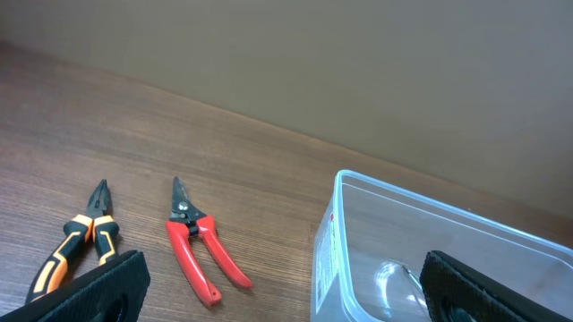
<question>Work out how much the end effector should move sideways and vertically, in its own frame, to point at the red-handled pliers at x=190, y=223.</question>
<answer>Left 4.1 in, down 4.8 in</answer>
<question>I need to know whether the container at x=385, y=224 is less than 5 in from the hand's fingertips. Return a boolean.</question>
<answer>False</answer>
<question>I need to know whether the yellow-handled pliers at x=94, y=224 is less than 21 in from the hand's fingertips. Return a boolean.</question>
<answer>True</answer>
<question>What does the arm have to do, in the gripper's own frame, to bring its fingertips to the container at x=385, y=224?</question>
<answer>Right 4.7 in, down 5.9 in, forward 8.3 in</answer>
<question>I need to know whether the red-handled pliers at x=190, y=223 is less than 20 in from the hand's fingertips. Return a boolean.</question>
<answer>True</answer>
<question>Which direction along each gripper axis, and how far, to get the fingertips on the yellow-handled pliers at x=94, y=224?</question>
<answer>Left 6.8 in, down 3.7 in, forward 5.4 in</answer>
